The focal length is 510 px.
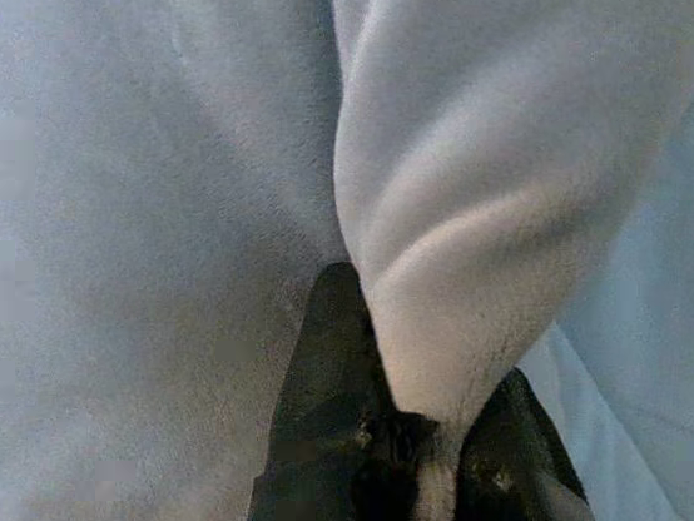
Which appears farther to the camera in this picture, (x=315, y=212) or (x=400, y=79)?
(x=315, y=212)

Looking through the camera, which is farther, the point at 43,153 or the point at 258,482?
the point at 43,153

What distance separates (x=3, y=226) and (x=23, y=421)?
3.4 cm

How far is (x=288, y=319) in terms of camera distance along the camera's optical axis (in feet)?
0.306

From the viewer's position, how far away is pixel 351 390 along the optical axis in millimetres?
61

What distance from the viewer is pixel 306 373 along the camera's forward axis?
65 millimetres

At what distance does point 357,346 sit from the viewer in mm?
65

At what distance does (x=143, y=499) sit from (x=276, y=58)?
78 mm

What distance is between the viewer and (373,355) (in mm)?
64

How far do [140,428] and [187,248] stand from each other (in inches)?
1.29

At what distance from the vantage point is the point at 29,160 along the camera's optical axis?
3.42 inches

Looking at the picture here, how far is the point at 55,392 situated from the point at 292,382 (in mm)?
50

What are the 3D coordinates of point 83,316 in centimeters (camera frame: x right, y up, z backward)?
(-4.5, -1.0, -8.8)

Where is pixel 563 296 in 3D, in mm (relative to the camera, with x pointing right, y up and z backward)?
(25, -4, -60)

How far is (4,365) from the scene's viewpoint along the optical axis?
0.088m

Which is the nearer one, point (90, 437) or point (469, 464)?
point (469, 464)

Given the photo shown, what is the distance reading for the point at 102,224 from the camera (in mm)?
86

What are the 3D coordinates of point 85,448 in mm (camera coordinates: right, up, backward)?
(-46, -33, -90)

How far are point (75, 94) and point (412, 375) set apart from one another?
0.236 feet

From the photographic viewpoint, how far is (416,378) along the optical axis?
0.062 meters

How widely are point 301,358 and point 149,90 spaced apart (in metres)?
0.051
